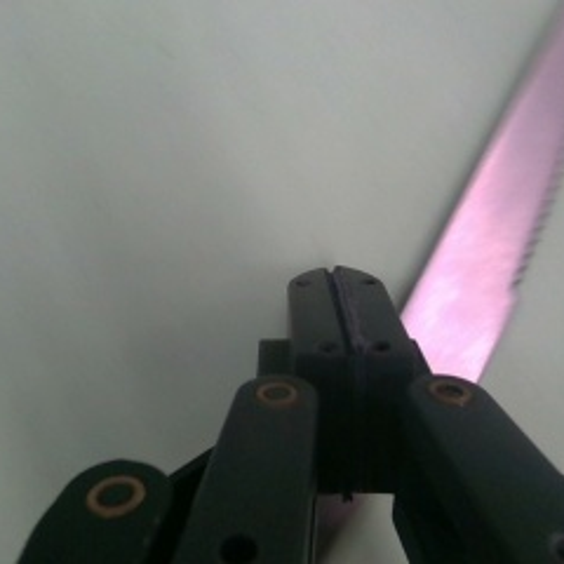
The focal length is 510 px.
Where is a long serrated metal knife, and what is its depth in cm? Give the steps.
Position in the image: (504, 224)
Edge pixels: (478, 167), (550, 200)
Size in the image = sqrt((550 - 478)**2 + (200 - 167)**2) = 79 px
True size ~ 1.7 cm
Distance from the camera = focal length * true size / size in the image = 510 * 1.7 / 79 = 11.0 cm
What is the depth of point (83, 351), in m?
0.114
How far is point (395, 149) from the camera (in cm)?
11.3
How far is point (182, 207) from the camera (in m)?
0.115
